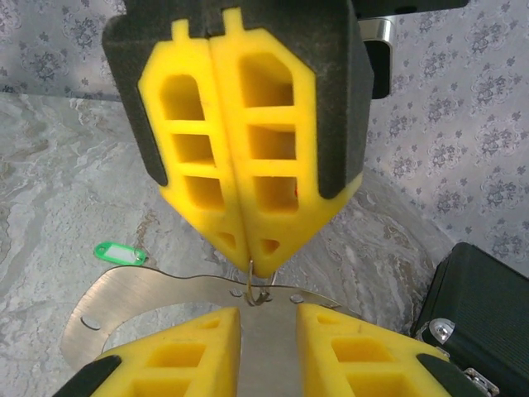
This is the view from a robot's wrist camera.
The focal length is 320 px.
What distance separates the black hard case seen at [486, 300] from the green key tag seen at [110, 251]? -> 38.6 cm
